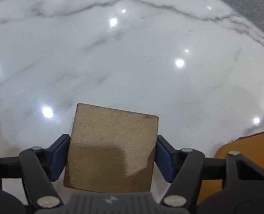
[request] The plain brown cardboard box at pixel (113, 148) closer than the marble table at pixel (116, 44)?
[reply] yes
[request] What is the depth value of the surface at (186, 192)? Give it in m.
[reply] 0.065 m
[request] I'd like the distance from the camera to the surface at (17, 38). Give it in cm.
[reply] 18.7 cm
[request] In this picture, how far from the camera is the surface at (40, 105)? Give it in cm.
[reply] 17.6 cm
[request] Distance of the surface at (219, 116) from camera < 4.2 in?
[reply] no
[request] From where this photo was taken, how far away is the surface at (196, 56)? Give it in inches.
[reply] 8.7 in
